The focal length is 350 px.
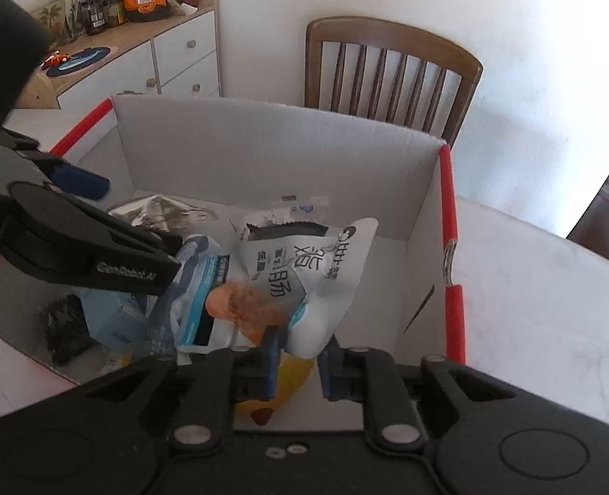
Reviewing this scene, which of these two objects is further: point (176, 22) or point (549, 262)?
point (176, 22)

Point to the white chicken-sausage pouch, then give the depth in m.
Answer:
[305,278], 0.139 m

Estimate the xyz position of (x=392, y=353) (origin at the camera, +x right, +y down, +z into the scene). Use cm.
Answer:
(6.4, 7.6, 24.0)

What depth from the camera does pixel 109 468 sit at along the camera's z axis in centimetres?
4.2

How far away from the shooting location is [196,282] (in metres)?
0.197

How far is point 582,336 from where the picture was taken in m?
0.253

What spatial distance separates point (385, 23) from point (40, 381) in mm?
938

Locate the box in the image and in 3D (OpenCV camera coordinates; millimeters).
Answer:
(277, 154), at (-21, -72, 266)

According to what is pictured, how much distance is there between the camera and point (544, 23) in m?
0.591

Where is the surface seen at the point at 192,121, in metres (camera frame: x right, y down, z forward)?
(-0.089, -0.100, 0.258)

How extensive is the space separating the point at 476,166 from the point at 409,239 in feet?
2.785

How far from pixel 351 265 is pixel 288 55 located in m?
0.955

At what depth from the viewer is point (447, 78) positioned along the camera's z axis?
0.774m

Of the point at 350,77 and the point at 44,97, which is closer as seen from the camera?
the point at 44,97

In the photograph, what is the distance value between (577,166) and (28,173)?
4.019ft

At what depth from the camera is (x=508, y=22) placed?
635 millimetres

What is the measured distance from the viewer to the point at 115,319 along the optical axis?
190mm

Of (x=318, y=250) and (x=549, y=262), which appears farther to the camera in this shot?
(x=549, y=262)

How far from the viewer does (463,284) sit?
11.16 inches
